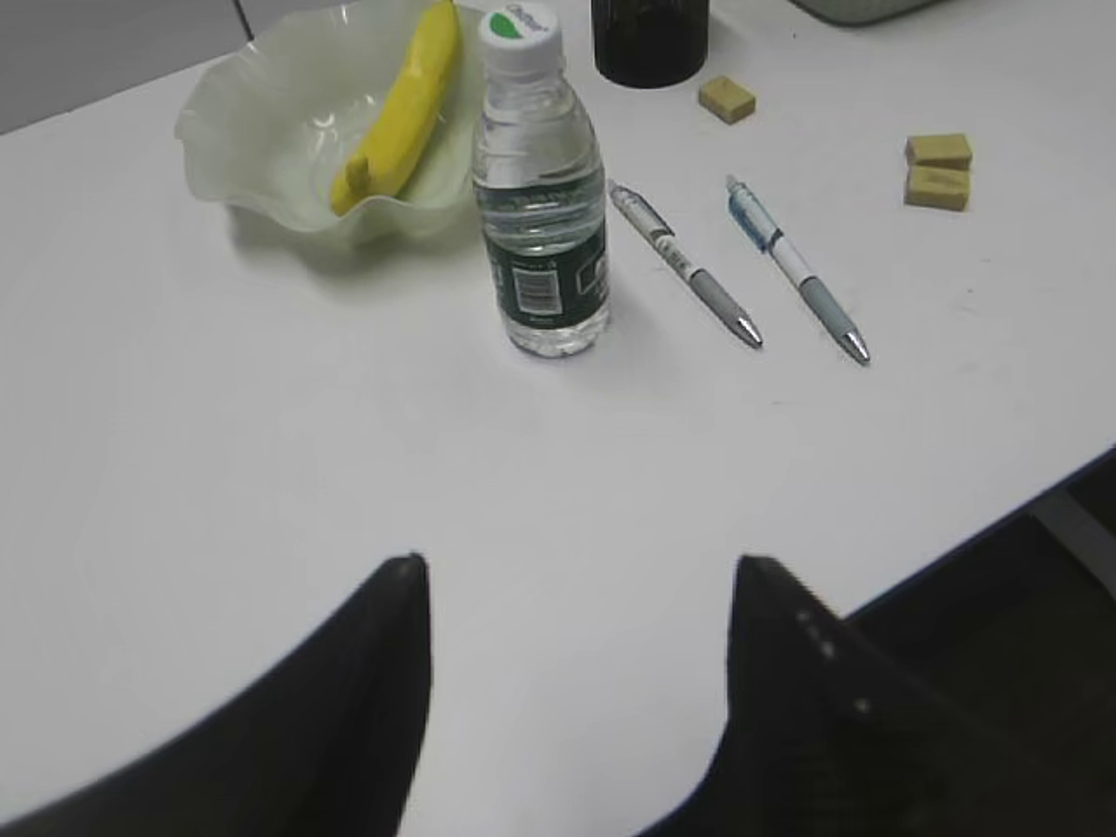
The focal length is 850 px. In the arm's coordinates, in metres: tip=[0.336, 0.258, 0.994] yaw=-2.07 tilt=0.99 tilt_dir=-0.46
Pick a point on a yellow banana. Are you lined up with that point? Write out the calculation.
Yellow banana: pixel (381, 166)
Going straight down, the gripper lands: below the image
Gap right in the image ≈ -0.119 m
Gap up in the image ≈ 0.339 m
Image right, in the arm's axes = (cos(yaw), sin(yaw)) = (cos(-2.07), sin(-2.07)) = (-0.479, -0.878)
Image up, in the arm's axes = (-sin(yaw), cos(yaw)) = (0.878, -0.479)
Move = gap right × image right + gap up × image up = -0.119 × (-0.479, -0.878) + 0.339 × (0.878, -0.479) = (0.355, -0.058) m
Target = tip + move = (0.336, 0.258) + (0.355, -0.058) = (0.691, 0.200) m
Length of the move = √(0.355² + (-0.058)²) = 0.360 m
Lined up (within 0.02 m)? 0.360 ≥ 0.02, so no
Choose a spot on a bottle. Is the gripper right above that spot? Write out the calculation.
Bottle: pixel (536, 157)
Going straight down, the gripper lands: below the image
Gap right in the image ≈ -0.020 m
Gap up in the image ≈ 0.234 m
Image right, in the arm's axes = (cos(yaw), sin(yaw)) = (cos(-2.07), sin(-2.07)) = (-0.479, -0.878)
Image up, in the arm's axes = (-sin(yaw), cos(yaw)) = (0.878, -0.479)
Move = gap right × image right + gap up × image up = -0.020 × (-0.479, -0.878) + 0.234 × (0.878, -0.479) = (0.215, -0.095) m
Target = tip + move = (0.336, 0.258) + (0.215, -0.095) = (0.551, 0.163) m
Length of the move = √(0.215² + (-0.095)²) = 0.235 m
Lined up (within 0.02 m)? 0.235 ≥ 0.02, so no
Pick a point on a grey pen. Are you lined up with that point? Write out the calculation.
Grey pen: pixel (745, 208)
Going straight down, the gripper lands: below the image
Gap right in the image ≈ 0.087 m
Gap up in the image ≈ 0.322 m
Image right, in the arm's axes = (cos(yaw), sin(yaw)) = (cos(-2.07), sin(-2.07)) = (-0.479, -0.878)
Image up, in the arm's axes = (-sin(yaw), cos(yaw)) = (0.878, -0.479)
Move = gap right × image right + gap up × image up = 0.087 × (-0.479, -0.878) + 0.322 × (0.878, -0.479) = (0.241, -0.231) m
Target = tip + move = (0.336, 0.258) + (0.241, -0.231) = (0.577, 0.027) m
Length of the move = √(0.241² + (-0.231)²) = 0.334 m
Lined up (within 0.02 m)? 0.334 ≥ 0.02, so no
